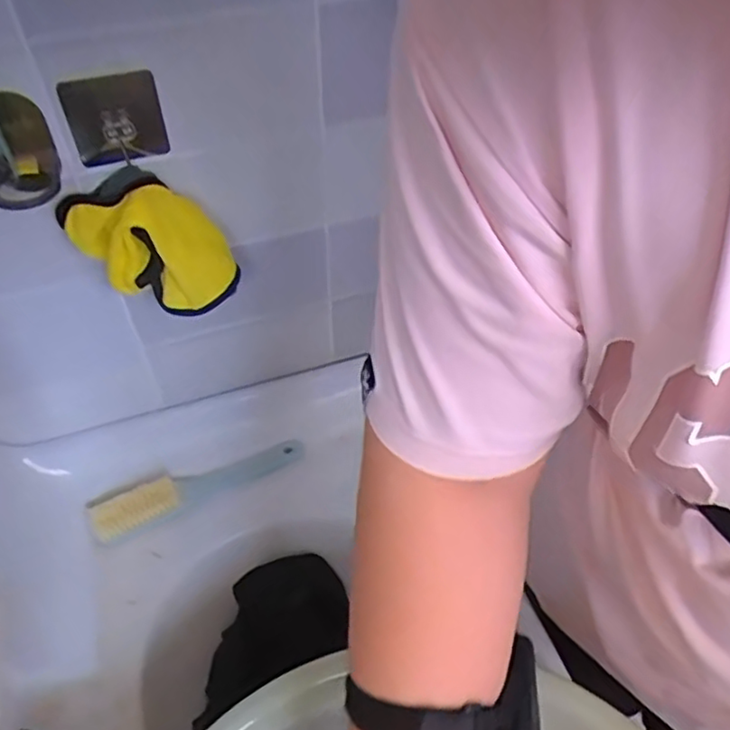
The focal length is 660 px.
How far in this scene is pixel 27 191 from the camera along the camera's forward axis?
537 millimetres

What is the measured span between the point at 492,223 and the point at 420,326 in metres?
0.071

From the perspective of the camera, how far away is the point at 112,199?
0.557 metres

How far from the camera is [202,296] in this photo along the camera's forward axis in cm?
60.6

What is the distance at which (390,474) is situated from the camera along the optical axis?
377mm

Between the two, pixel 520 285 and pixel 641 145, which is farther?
pixel 520 285

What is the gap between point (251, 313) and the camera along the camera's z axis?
73.2 centimetres

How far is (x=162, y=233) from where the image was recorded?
22.21 inches

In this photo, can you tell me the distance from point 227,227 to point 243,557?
14.37 inches

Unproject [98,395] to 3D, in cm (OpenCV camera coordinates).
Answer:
(-30.9, 3.5, 76.1)

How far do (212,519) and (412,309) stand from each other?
1.671ft

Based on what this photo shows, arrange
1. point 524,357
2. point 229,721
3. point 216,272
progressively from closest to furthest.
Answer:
point 524,357, point 229,721, point 216,272

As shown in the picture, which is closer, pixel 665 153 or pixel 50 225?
pixel 665 153

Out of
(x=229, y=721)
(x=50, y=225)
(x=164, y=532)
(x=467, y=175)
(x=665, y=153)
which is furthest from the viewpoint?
(x=164, y=532)

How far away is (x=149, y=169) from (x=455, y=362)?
1.244 feet

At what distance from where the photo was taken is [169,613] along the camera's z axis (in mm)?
688

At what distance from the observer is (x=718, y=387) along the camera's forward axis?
24.0 centimetres

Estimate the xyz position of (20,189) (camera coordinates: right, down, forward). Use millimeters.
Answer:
(-277, -141, 530)

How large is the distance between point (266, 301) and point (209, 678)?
408mm

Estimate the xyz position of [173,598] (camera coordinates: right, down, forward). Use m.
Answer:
(-0.201, 0.245, 0.692)

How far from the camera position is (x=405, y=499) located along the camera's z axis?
1.211ft

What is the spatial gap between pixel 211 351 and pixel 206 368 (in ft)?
0.089

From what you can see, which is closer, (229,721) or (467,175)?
(467,175)
